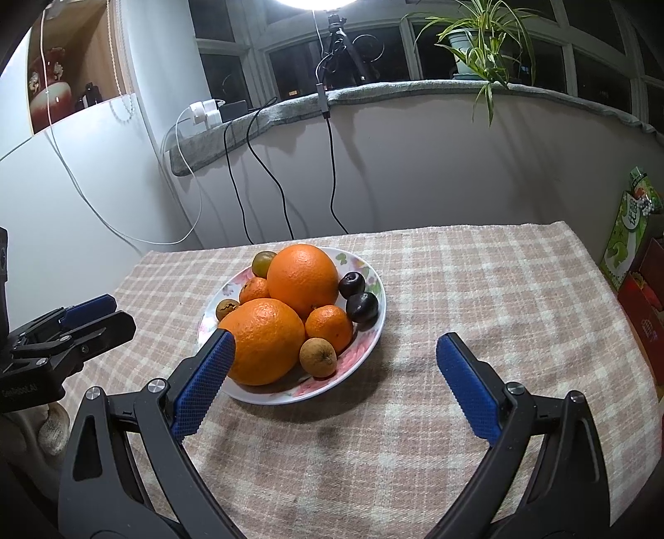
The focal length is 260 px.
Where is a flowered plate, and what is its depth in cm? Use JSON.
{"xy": [296, 386], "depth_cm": 16.7}
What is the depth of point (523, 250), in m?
0.248
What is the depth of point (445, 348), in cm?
10.1
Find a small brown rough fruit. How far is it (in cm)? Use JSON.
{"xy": [316, 354], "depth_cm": 16.1}
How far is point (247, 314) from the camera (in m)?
0.165
